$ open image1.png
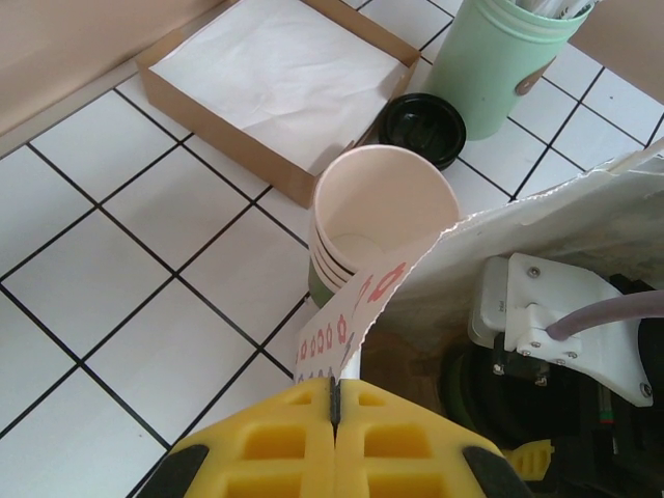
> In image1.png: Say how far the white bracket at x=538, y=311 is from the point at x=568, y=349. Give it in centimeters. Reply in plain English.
Approximately 1.8 centimetres.
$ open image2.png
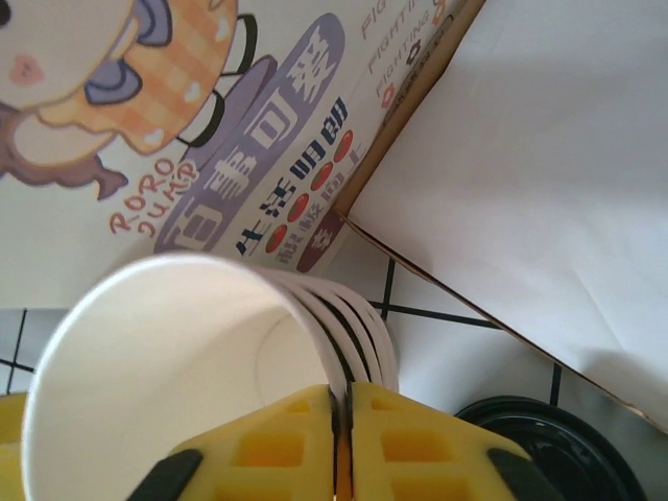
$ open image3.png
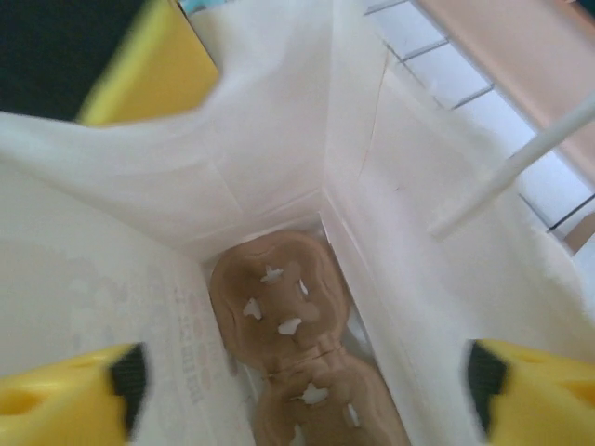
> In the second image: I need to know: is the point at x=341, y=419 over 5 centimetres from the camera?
Yes.
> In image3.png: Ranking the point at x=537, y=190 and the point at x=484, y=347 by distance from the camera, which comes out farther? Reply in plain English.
The point at x=537, y=190 is further.
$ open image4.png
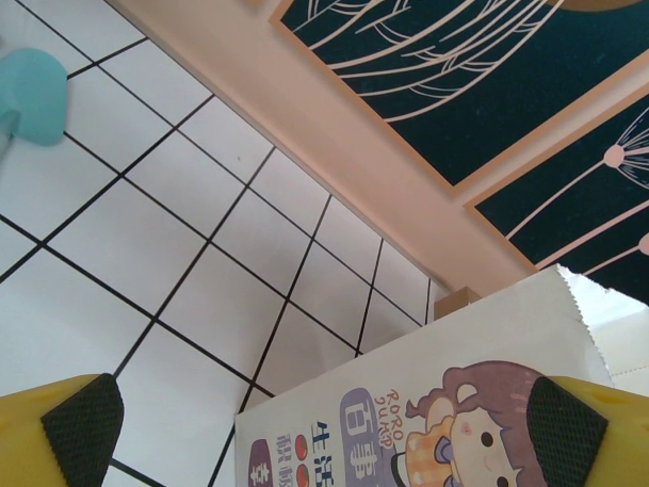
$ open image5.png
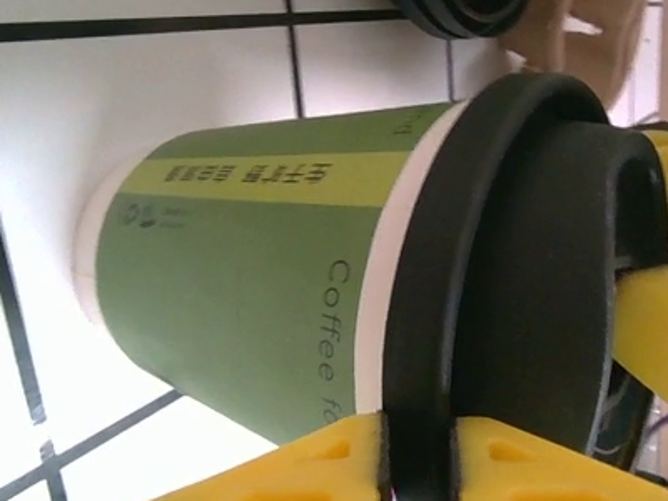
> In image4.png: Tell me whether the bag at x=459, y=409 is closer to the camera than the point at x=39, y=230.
Yes.
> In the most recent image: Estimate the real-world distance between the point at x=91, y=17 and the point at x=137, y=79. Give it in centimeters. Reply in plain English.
That's roughly 1.8 centimetres.
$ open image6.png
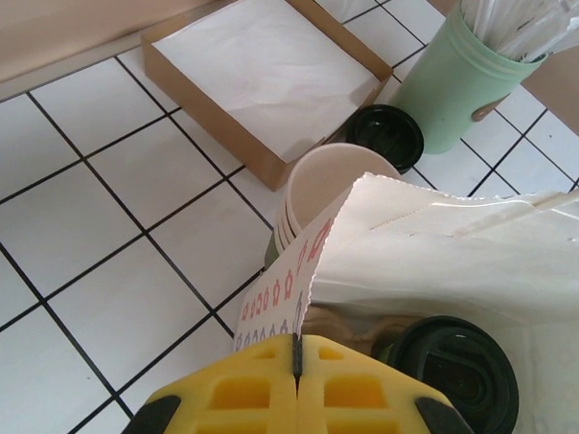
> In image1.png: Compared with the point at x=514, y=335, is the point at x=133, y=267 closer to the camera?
No.
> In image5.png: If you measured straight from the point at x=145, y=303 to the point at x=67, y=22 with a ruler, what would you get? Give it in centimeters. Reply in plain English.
About 6.8 centimetres, straight-line.
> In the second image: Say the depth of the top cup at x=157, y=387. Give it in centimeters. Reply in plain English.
Roughly 13.3 centimetres.
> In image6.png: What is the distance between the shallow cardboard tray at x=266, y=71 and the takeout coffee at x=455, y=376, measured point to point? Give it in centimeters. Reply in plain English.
Approximately 35.6 centimetres.
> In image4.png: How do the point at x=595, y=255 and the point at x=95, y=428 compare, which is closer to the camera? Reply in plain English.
That would be the point at x=95, y=428.
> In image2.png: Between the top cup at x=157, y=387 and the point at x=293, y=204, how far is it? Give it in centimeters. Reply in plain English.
The distance is about 8.8 centimetres.
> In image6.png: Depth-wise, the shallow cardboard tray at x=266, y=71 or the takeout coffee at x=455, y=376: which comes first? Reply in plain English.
Pretty sure it's the takeout coffee.
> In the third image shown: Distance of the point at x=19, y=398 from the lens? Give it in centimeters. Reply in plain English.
It's roughly 7.0 centimetres from the lens.
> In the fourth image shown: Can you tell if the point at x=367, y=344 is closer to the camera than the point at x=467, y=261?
Yes.
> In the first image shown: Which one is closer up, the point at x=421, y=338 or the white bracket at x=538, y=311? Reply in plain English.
The white bracket at x=538, y=311 is closer to the camera.
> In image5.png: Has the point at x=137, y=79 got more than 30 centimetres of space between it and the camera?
No.
